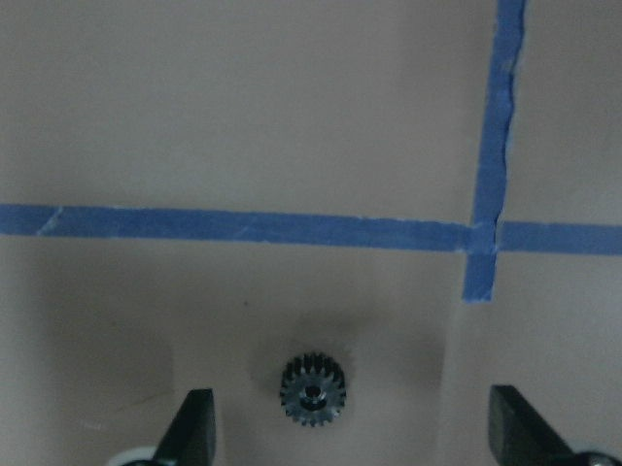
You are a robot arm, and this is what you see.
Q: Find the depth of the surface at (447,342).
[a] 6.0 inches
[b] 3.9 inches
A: [a] 6.0 inches
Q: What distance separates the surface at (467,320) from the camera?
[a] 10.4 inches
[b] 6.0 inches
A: [b] 6.0 inches
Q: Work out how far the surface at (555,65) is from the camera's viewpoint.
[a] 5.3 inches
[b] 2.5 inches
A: [a] 5.3 inches
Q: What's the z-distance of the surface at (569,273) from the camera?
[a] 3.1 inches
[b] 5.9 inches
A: [b] 5.9 inches
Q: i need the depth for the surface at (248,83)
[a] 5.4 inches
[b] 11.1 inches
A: [a] 5.4 inches
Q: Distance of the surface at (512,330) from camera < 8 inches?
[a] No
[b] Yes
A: [b] Yes
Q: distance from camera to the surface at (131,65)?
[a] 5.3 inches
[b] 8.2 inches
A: [a] 5.3 inches
